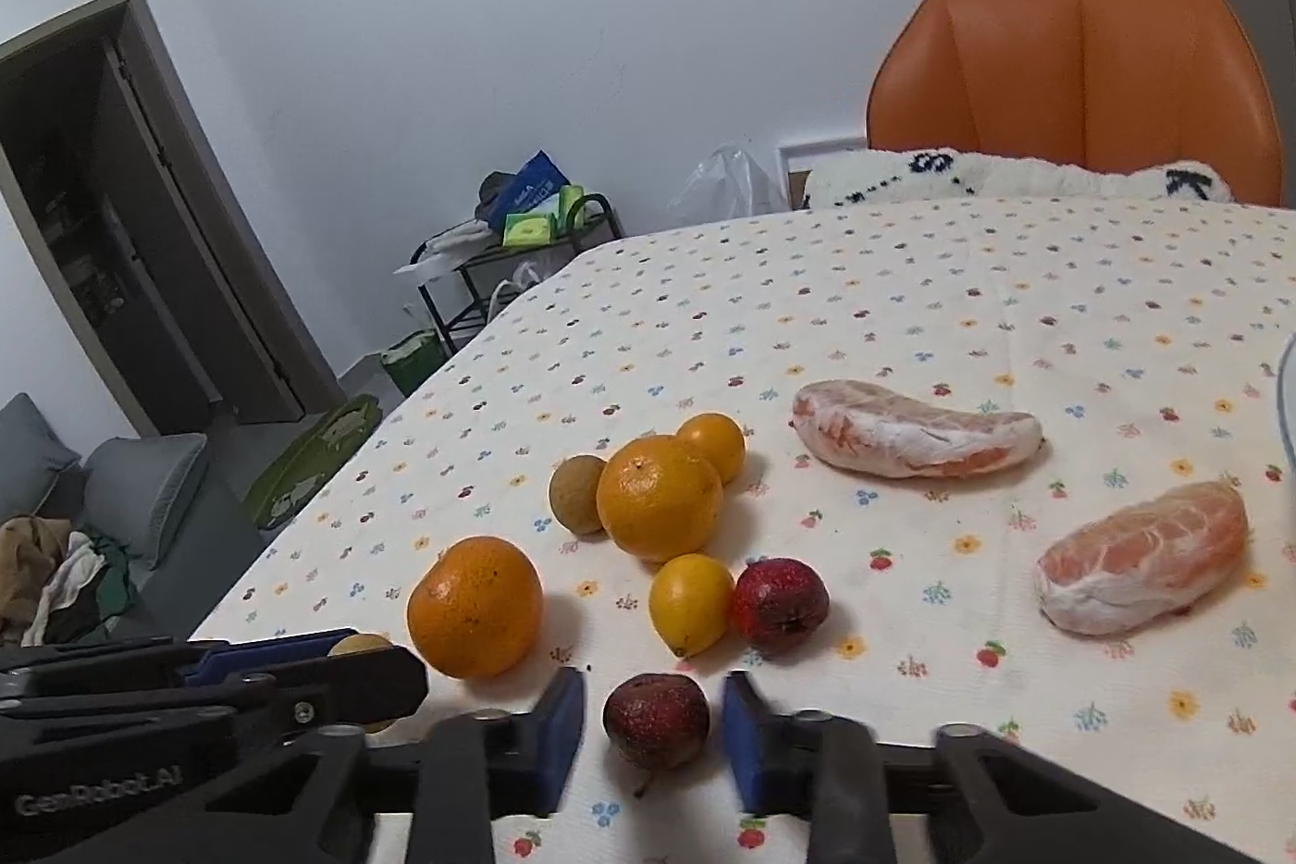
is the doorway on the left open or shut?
it's open
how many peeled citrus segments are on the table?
there are two peeled segments.
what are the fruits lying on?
they're on a table covered with a pale cloth that has a small colourful print.
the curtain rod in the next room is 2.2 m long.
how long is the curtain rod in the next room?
the curtain rod is 2.2 m long.
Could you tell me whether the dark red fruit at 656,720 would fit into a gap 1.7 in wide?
yes
